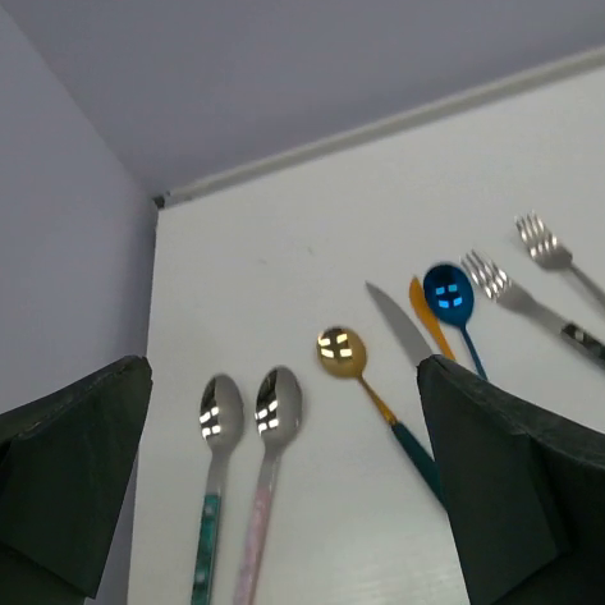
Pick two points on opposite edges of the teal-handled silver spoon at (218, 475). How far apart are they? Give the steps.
Actual size: about 14.8 cm
Edges: (214, 570), (223, 375)
Apparent size = sqrt((223 - 214)^2 + (570 - 375)^2) = 195 px
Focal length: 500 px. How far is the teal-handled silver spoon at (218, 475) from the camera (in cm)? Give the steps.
Depth = focal length * actual size / apparent size = 500 * 14.8 / 195 = 37.9 cm
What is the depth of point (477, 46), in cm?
54.1
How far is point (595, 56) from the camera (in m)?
0.544
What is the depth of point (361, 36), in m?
0.520
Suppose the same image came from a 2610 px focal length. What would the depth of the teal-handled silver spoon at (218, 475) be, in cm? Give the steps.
Depth = focal length * actual size / apparent size = 2610 * 14.8 / 195 = 198.1 cm
